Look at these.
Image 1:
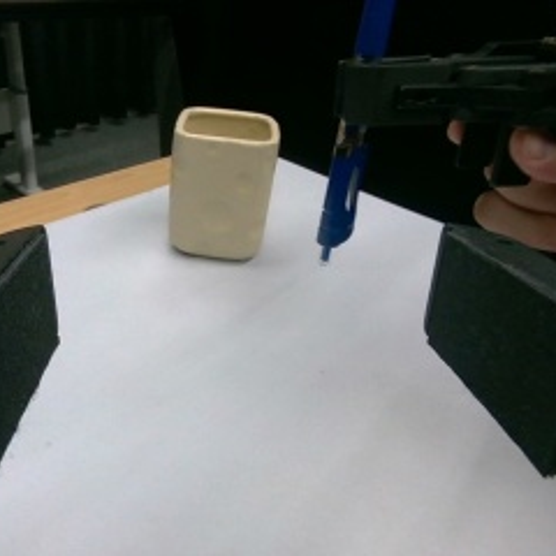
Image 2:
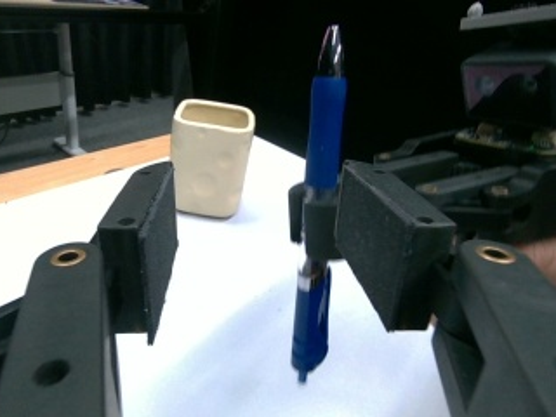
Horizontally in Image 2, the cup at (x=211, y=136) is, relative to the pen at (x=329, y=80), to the left.
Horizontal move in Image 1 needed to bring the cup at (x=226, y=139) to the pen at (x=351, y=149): right.
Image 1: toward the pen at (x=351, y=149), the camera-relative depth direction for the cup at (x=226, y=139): closer
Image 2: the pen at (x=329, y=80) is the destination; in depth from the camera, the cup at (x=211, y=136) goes closer
